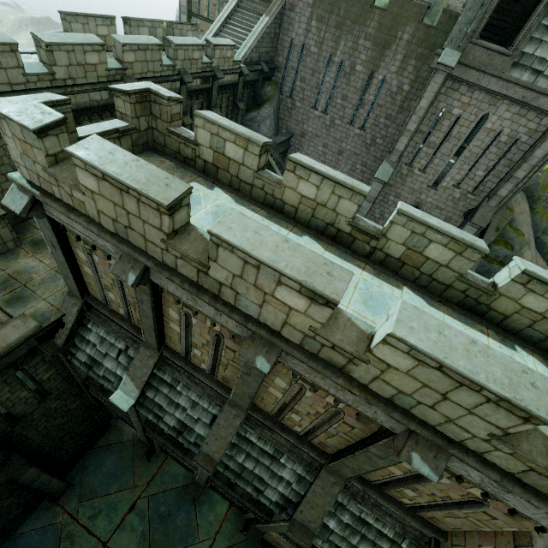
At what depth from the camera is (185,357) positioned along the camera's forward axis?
27.8 ft

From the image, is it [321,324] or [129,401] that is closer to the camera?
[321,324]

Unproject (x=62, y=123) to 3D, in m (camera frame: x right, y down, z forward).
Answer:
(-4.06, -2.88, 5.25)

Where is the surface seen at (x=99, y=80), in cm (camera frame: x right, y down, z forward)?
(-693, -771, 1089)

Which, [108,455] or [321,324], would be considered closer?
[321,324]

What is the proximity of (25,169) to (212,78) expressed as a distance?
14.1 metres

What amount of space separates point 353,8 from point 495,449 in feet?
79.2

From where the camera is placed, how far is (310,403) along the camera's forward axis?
6.41 metres

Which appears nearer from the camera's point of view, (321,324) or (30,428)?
(321,324)

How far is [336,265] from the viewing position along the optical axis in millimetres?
4160

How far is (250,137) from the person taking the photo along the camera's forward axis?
6.72 m

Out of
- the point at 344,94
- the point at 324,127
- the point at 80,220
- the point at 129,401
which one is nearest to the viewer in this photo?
the point at 80,220

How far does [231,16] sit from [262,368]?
24.3m

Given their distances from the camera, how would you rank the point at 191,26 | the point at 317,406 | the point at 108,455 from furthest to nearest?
1. the point at 191,26
2. the point at 108,455
3. the point at 317,406

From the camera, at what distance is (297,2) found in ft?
61.9

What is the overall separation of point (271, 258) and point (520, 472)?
4.94 metres

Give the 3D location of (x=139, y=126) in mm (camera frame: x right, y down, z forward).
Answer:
(-3689, -4066, 7543)

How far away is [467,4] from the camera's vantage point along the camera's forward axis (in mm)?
13711

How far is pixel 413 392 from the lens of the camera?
422cm

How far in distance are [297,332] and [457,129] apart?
18210 millimetres

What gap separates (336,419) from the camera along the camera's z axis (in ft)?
20.6

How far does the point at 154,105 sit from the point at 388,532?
44.4 feet

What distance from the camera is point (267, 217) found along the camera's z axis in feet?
24.3
